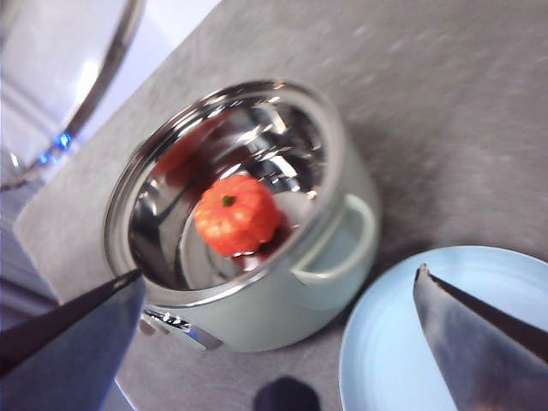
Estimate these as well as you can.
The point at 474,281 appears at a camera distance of 12.7 in.
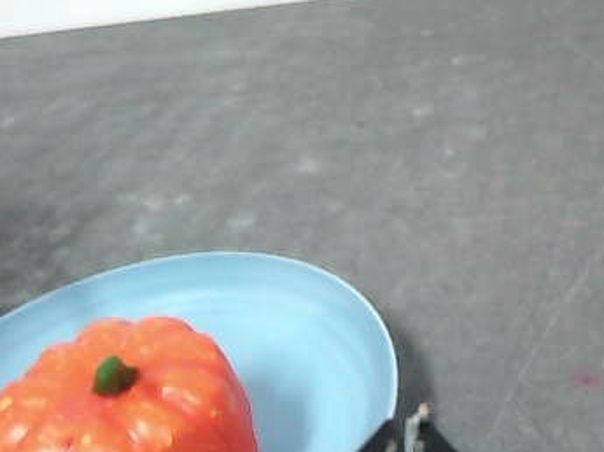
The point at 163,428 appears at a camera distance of 9.2 in.
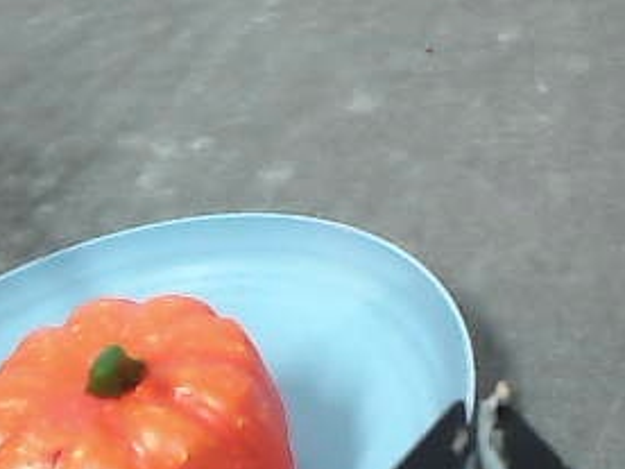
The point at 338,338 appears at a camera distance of 13.1 in.
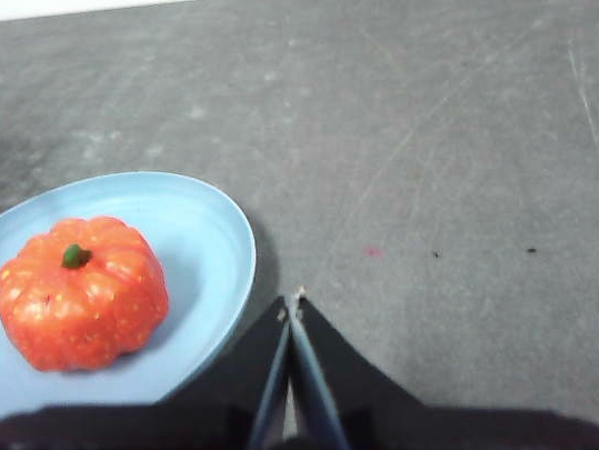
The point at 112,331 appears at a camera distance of 9.3 in.
